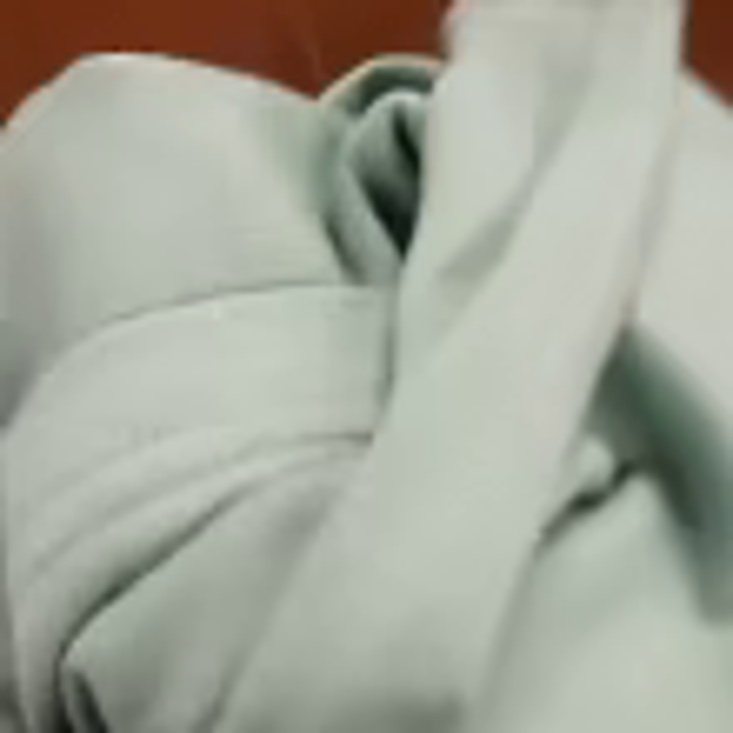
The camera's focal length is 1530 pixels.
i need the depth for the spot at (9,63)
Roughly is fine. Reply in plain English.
Roughly 0.48 m.
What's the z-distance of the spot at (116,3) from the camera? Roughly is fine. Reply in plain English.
About 0.50 m.
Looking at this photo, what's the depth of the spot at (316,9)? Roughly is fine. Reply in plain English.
I'd estimate 0.50 m.
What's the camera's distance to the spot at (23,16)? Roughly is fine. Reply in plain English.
The spot at (23,16) sits about 0.49 m away.
